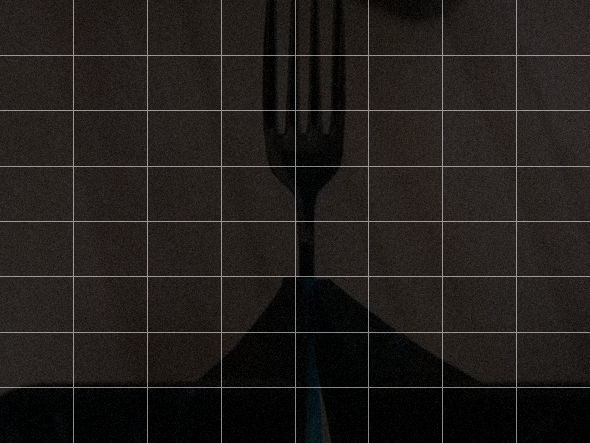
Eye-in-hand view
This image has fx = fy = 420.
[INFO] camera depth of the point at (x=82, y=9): 14.6 centimetres.
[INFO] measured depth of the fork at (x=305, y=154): 11.1 centimetres.
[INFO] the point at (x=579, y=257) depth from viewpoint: 14.8 centimetres.
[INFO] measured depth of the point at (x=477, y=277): 14.4 centimetres.
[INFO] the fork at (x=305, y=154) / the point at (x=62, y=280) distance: 9.1 centimetres.
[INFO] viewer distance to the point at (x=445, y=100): 15.2 centimetres.
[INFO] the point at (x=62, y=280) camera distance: 13.3 centimetres.
